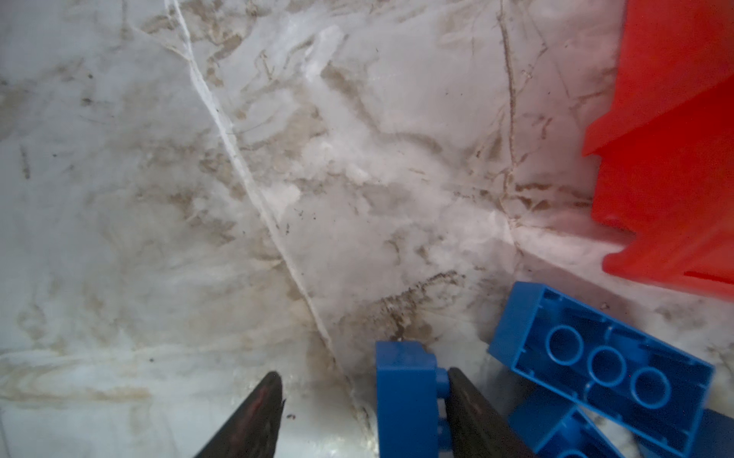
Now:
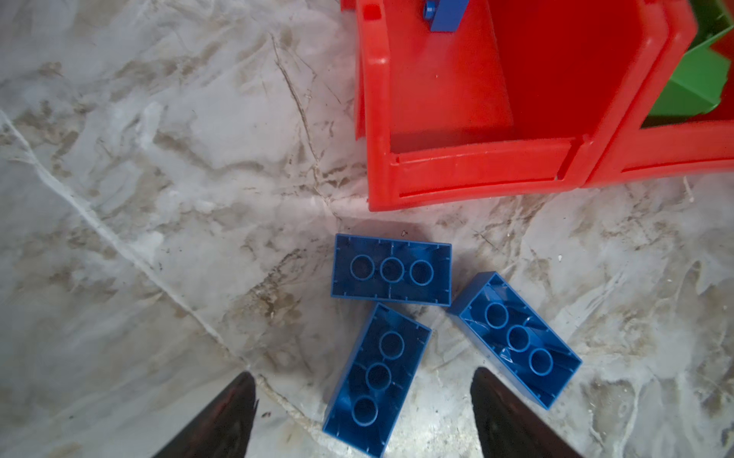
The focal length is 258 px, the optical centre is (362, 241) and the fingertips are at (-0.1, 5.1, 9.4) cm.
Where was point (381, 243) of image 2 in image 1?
[602, 322]
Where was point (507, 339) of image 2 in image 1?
out of view
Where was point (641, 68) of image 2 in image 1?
out of view
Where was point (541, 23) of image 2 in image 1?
out of view
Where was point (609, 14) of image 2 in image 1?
out of view
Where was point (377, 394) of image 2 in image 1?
out of view
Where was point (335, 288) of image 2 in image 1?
[518, 359]
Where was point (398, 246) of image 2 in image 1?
[614, 330]
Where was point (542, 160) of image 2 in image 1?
out of view
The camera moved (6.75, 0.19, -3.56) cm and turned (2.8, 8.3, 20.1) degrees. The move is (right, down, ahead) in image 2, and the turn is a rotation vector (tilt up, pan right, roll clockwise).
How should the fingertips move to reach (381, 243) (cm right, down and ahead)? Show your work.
Match in image 1: (602, 322)
Lens distortion: small
Corrected for the turn = (602, 322) rotated by (-2.8, -8.3, -20.1) degrees = (555, 253)
Shift in x = 555 - 381 = 174 px
Pixels from centre = 555 - 362 = 193 px
Depth = (focal length * move right - pixels from centre * move ahead) / shift = (258 * 6.75 - 193 * (-3.56)) / 174 = (1741.5 - (-687.08)) / 174 = 2428.58 / 174 = 14.0 cm
Right of the camera = (x - centre x) * depth / focal length = (381 - 362) * 14.0 / 258 = 1.0 cm
Down from the camera = (y - centre y) * depth / focal length = (243 - 241) * 14.0 / 258 = 0.1 cm
From the fingertips = (right, down, depth) - fingertips = (1.0, 0.1, 14.0) - (-0.1, 5.1, 9.4) = (1.1, -5.0, 4.6) cm
If I closed now, would that point be between the fingertips? no
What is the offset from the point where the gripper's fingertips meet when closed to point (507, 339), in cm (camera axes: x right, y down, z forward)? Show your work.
Match in image 1: out of view, so can't triangulate
Depth by eye ~ 13.7 cm
Right of the camera ~ 7.8 cm
Down from the camera ~ 4.9 cm
From the fingertips = (right, down, depth) - fingertips = (7.8, 4.9, 13.7) - (-0.1, 5.1, 9.4) = (7.9, -0.2, 4.3) cm
If I closed now, would that point be between the fingertips? no
